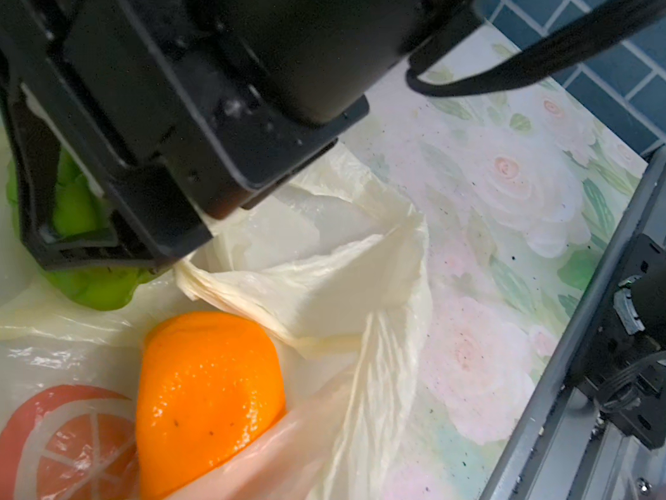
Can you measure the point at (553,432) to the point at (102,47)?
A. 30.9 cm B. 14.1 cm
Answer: A
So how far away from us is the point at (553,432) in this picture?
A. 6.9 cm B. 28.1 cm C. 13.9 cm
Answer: B
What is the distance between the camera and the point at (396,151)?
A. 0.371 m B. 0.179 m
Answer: A
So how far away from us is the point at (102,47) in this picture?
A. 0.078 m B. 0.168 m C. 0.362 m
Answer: A
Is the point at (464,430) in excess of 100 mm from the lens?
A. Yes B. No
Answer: A
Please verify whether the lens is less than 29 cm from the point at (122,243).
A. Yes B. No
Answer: A
